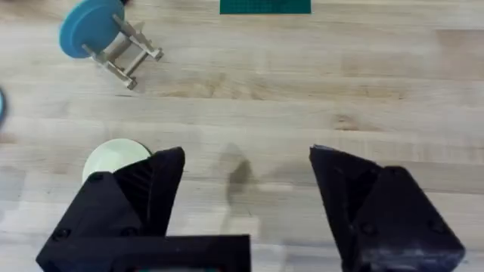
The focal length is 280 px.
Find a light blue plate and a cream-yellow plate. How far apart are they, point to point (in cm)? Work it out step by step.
Light blue plate: at (89, 29), depth ≈ 40.0 cm
Cream-yellow plate: at (119, 152), depth ≈ 44.2 cm
Difference across the image ≈ 18.4 cm
Depth difference = 44.2 - 40.0 = 4.2 cm
Total distance = √(difference across the image² + depth difference²) = √(18.4² + 4.2²) = 18.9 cm
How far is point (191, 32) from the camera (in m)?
0.485
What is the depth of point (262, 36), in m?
0.478
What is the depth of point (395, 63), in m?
0.460
